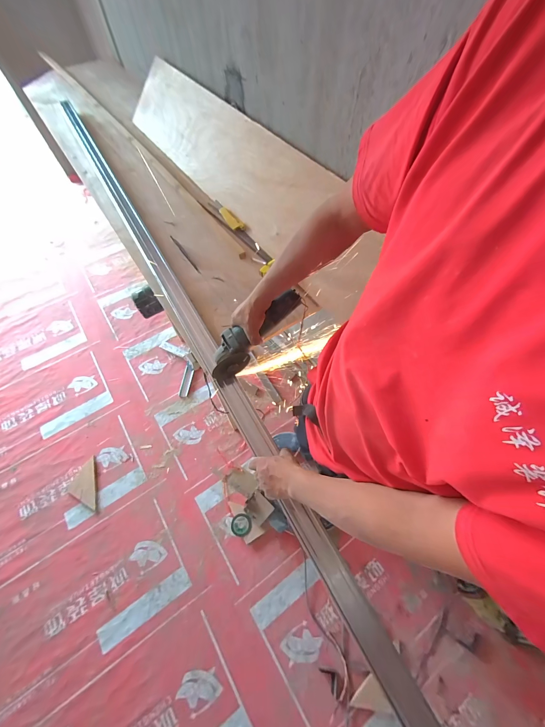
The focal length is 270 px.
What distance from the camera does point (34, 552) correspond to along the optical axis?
116.4 centimetres

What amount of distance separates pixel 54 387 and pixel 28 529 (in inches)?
27.76

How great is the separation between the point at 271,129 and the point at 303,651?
1.94m

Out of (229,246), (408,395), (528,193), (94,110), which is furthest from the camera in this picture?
(94,110)

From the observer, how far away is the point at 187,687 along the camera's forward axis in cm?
99.4

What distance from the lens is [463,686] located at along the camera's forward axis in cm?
99.5

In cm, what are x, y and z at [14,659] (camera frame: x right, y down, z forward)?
(-96.4, 110.7, 100.2)

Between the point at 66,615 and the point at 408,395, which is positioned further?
the point at 66,615

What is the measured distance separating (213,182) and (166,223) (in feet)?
0.87

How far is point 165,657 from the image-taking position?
1027 mm

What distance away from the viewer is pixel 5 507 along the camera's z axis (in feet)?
4.04

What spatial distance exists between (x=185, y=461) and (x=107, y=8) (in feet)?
7.31

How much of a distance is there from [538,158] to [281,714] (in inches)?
63.42

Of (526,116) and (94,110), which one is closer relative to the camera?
(526,116)

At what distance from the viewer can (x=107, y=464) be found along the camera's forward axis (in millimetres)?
1346

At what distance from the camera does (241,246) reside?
0.92m

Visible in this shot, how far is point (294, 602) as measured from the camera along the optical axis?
111.4cm

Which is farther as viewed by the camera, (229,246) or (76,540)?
(76,540)

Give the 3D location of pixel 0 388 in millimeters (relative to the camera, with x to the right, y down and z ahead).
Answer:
(-1538, 140, 1514)

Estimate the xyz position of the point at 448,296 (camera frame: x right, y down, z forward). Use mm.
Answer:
(142, -54, 217)

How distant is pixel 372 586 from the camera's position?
114.3 centimetres

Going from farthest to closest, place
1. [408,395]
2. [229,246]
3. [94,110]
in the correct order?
1. [94,110]
2. [229,246]
3. [408,395]

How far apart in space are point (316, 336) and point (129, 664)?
4.609 ft
